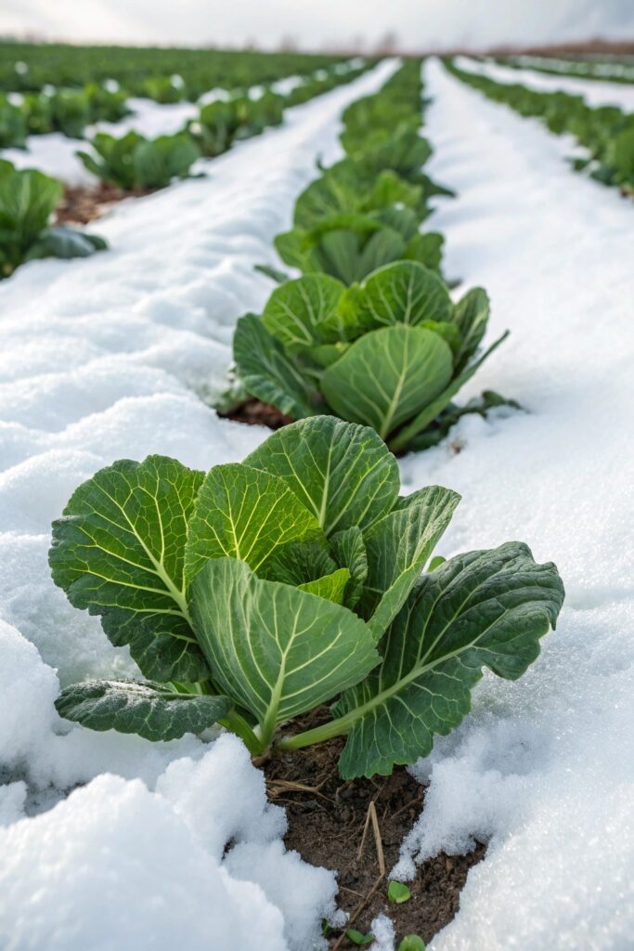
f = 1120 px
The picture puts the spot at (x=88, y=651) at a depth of 36.2 in.
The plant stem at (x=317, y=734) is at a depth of 34.0 in.
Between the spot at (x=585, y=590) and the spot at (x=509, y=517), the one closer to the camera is the spot at (x=585, y=590).
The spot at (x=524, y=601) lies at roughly 31.5 in from the camera.
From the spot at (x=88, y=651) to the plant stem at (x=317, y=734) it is 8.1 in.
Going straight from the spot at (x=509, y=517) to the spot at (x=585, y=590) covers 6.8 in.
